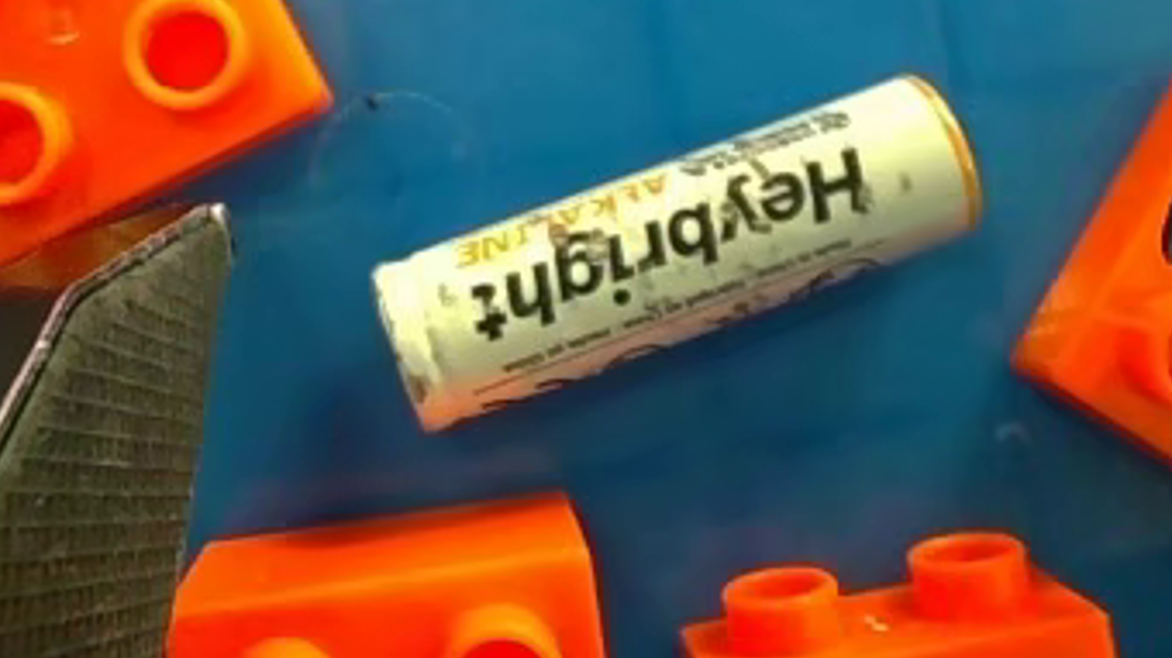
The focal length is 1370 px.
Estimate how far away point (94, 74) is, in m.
0.110
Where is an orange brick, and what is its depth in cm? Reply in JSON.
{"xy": [67, 18], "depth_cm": 11.0}
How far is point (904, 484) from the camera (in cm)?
12.4
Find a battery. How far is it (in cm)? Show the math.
Pixel: (749, 225)
Edges: (394, 354), (966, 144)
Apparent span = sqrt((966 - 394)**2 + (354 - 144)**2) = 609 px
True span ~ 5.1 cm
Distance = focal length * true span / apparent span = 1370 * 5.1 / 609 = 11.5 cm
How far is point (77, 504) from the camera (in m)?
0.074
